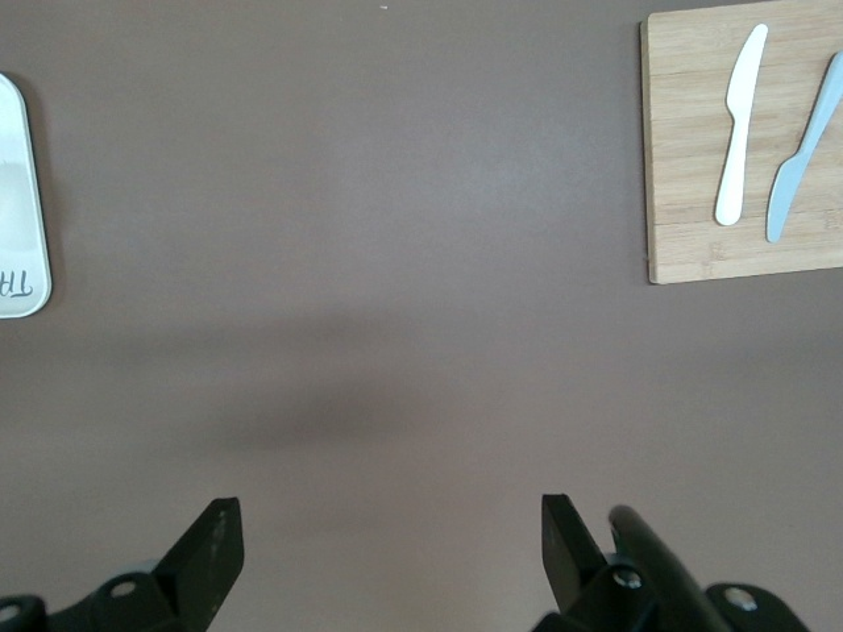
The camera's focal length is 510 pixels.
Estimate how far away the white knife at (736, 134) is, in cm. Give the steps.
Actual span ~ 16.5 cm
Opposite edges: (723, 224), (751, 33)
Apparent span = sqrt((751 - 723)**2 + (224 - 33)**2) = 193 px
Distance from the camera = focal length * actual span / apparent span = 510 * 16.5 / 193 = 43.6 cm
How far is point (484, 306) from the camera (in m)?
0.489
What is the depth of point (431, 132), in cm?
46.5
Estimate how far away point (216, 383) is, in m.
0.494
